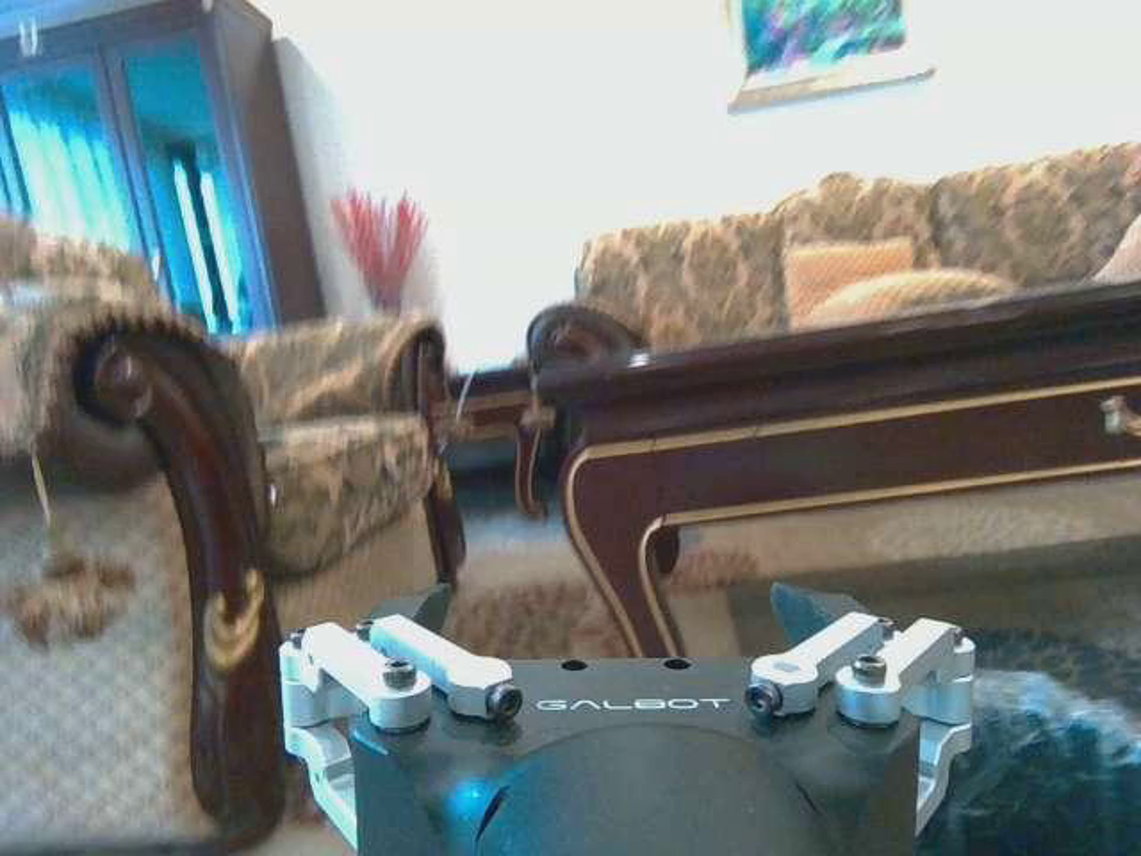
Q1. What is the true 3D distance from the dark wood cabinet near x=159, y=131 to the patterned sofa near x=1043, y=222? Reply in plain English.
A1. Roughly 329.1 cm.

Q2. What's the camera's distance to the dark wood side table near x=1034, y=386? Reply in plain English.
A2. That's 77.5 cm.

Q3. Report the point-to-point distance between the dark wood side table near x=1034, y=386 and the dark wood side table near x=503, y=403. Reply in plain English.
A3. They're about 161.4 cm apart.

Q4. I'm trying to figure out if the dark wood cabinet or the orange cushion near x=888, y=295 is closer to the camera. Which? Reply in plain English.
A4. Pretty sure it's the orange cushion.

